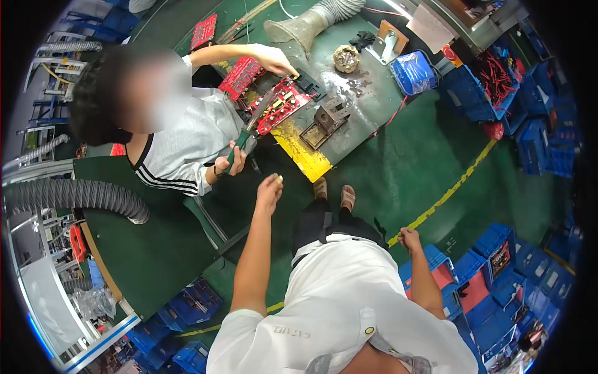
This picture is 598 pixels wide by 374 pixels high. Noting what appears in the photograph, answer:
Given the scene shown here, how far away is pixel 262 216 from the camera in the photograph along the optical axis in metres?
0.525

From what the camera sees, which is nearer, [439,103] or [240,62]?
[240,62]

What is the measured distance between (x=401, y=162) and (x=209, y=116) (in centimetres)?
123.1

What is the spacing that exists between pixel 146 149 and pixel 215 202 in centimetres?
106.3

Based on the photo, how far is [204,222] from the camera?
1.407 metres

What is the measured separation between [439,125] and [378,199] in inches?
31.09

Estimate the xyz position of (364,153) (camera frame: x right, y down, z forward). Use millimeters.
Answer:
(490, -264, 1281)

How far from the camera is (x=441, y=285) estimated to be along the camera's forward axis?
1.088 m

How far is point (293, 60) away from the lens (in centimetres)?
57.6

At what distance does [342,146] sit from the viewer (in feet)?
1.986

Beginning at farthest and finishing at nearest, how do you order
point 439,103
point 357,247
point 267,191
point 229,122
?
1. point 439,103
2. point 229,122
3. point 267,191
4. point 357,247

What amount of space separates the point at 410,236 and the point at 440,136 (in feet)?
3.525

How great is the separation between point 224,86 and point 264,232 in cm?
53.7

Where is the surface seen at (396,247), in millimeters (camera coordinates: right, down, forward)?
(766, 432, 1259)

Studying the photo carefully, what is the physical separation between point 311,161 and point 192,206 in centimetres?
118.0

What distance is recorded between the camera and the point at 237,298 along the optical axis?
36.8cm

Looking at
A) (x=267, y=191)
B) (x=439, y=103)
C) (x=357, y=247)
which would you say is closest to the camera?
(x=357, y=247)

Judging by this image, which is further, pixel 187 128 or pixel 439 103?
pixel 439 103

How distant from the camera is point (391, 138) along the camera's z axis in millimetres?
1202

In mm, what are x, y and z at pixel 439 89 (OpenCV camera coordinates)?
(1192, -829, 1065)

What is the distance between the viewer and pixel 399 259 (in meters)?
1.158

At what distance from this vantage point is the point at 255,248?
1.540ft

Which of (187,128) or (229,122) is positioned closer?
(187,128)
